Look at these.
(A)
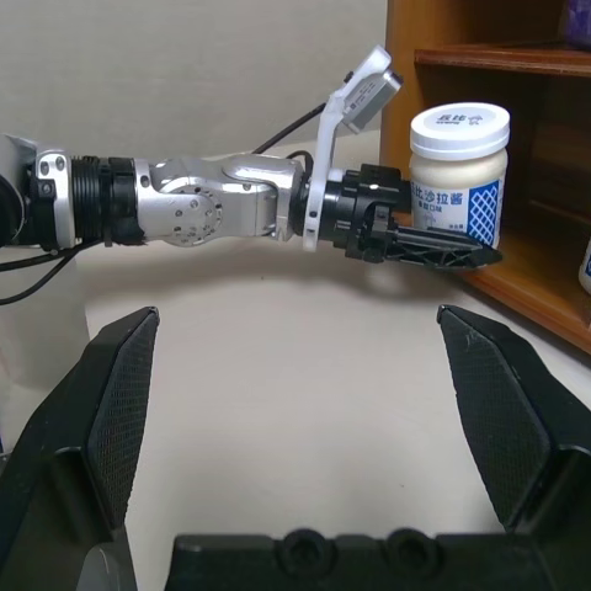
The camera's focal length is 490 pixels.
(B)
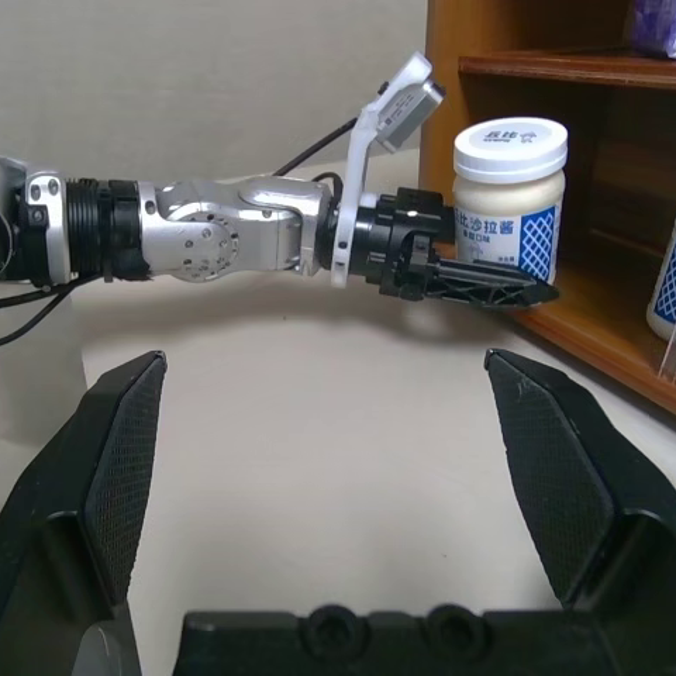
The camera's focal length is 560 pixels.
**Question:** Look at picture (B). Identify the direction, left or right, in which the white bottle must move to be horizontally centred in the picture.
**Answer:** Left

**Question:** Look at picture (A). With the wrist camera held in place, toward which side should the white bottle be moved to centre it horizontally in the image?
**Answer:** Left

